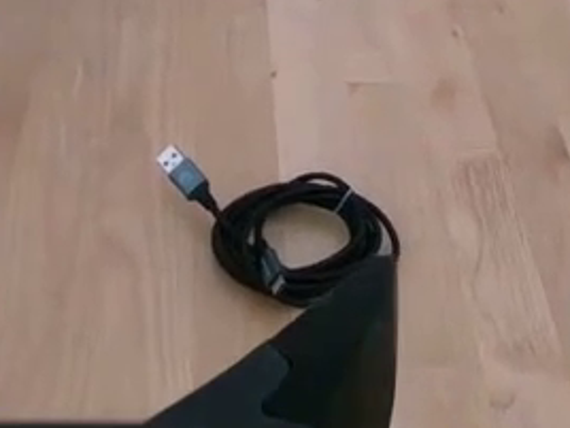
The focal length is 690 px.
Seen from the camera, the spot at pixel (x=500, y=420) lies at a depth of thirty-three centimetres.
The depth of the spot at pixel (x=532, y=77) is forty-five centimetres.
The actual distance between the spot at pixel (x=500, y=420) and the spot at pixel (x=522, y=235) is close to eleven centimetres.
